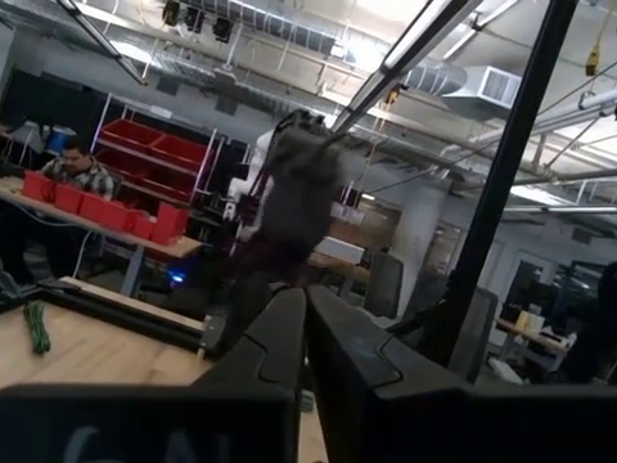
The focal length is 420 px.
- What's the distance from my viewpoint to pixel 31,349? (Unit: centimeters)
- Depth: 54 centimeters.
- distance from camera to pixel 151,234? (Unit: centimeters)
- It's 220 centimeters away.
- Estimate depth: pixel 411,198. (Unit: centimeters)
- Close to 499 centimeters.
- If I'm looking through this camera, how far away is pixel 82,165? (Unit: centimeters)
- It's 259 centimeters away.
- I need to know: is pixel 595,31 over 570 centimeters from the camera? True or false?
- false
- Compare pixel 486,232 with pixel 262,355: which one is closer to the camera?
- It looks like pixel 262,355 is nearer.
